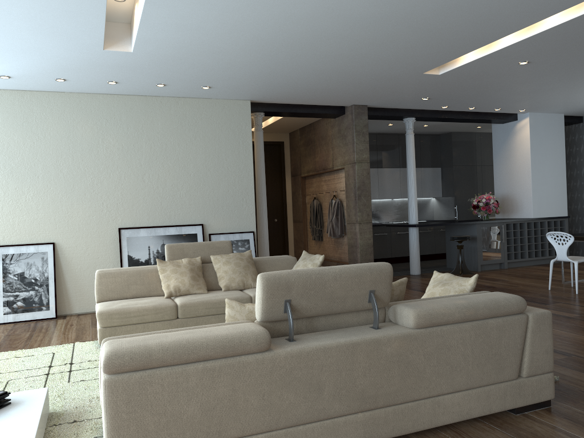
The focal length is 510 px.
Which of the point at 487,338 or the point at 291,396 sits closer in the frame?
the point at 291,396

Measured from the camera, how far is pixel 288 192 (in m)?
11.1

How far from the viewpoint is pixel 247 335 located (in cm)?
237

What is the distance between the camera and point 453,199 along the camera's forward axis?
472 inches

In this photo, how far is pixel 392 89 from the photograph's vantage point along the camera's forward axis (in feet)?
24.5

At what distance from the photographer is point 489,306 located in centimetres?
288

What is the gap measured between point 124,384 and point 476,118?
9.08m

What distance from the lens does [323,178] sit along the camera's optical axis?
986cm

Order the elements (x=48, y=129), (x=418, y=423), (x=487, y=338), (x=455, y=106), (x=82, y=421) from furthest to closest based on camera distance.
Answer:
(x=455, y=106)
(x=48, y=129)
(x=82, y=421)
(x=487, y=338)
(x=418, y=423)

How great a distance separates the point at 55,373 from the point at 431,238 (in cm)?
921

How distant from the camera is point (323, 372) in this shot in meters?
2.49

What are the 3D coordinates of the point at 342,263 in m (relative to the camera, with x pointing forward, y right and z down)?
(9.03, 0.90, 0.80)

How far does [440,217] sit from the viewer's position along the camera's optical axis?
490 inches

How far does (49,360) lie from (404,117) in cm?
702

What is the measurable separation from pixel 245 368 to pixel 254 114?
6.35m

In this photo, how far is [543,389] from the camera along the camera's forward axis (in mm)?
3027

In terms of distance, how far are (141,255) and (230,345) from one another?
5.08 m

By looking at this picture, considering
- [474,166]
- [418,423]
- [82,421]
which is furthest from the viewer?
[474,166]

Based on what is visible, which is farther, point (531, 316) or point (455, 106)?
point (455, 106)

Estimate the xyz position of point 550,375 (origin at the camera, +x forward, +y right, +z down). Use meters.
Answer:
(3.05, 1.56, 0.94)

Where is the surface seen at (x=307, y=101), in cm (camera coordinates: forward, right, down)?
(799, 24, -186)

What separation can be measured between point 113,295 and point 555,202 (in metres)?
8.62

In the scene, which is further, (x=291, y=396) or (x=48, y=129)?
(x=48, y=129)
